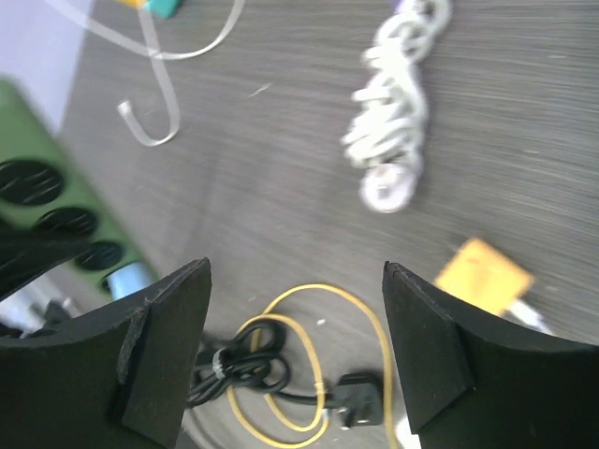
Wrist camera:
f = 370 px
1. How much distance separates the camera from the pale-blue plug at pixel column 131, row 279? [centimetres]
30.1
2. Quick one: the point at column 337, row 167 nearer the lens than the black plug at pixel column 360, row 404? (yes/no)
No
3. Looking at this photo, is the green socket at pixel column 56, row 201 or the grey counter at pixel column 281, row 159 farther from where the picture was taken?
grey counter
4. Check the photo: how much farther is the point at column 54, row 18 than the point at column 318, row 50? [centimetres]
26.5
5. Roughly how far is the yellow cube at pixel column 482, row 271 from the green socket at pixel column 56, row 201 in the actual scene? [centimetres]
27.0
